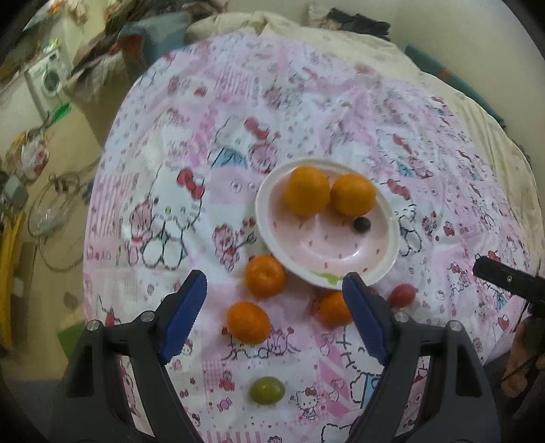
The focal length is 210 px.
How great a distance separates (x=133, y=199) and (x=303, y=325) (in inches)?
10.09

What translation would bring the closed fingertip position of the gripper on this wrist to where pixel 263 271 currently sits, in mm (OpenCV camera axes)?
(-10, 16, 67)

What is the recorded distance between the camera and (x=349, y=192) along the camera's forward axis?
0.251m

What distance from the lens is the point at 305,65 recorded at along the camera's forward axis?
508 mm

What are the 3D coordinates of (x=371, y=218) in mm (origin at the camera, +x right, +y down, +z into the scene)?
(142, -1, 281)

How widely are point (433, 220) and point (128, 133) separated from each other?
55.6cm

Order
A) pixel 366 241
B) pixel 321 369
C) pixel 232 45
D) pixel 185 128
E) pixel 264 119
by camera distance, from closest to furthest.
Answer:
pixel 321 369, pixel 366 241, pixel 185 128, pixel 264 119, pixel 232 45

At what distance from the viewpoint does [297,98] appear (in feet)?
1.297

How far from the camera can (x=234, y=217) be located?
245 mm

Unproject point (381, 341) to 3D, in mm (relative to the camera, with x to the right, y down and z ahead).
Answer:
(40, 45, 60)

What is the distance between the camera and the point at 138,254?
19.2cm

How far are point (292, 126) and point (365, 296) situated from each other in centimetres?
32.2

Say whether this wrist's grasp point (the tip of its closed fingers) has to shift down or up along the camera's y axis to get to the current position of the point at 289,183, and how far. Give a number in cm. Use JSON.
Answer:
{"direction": "up", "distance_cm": 7.7}

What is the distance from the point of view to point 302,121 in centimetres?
35.0

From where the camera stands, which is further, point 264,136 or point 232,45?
point 232,45

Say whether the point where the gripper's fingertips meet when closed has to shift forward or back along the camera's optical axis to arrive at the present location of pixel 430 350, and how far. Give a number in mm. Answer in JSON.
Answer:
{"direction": "back", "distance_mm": 79}

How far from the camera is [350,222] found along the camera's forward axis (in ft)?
0.918

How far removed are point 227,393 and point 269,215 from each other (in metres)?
0.204

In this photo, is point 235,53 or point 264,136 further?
point 235,53

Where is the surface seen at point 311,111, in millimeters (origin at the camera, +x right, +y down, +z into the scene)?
(76, -215, 378)

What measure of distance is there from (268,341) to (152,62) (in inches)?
20.59

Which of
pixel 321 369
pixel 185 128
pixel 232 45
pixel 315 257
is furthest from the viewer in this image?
pixel 232 45

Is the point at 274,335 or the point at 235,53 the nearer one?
the point at 274,335

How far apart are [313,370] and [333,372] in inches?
0.88

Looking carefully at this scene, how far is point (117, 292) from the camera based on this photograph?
0.581 feet

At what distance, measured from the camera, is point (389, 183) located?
0.312m

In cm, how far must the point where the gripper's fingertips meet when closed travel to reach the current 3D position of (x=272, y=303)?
9.7
